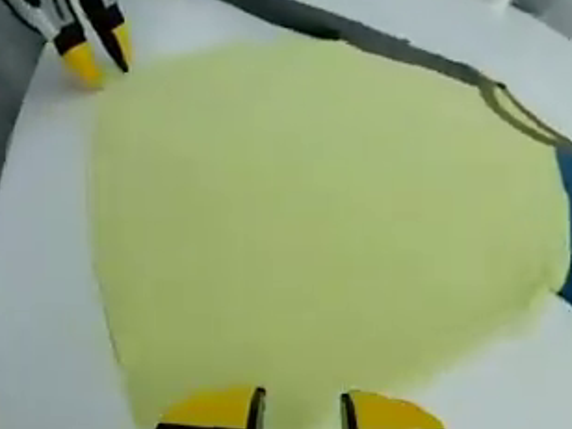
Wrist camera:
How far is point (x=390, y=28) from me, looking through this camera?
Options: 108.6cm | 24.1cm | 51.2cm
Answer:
51.2cm
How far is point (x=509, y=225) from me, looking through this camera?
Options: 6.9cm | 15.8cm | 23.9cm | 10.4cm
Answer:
23.9cm
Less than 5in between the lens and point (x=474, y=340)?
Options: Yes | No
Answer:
No
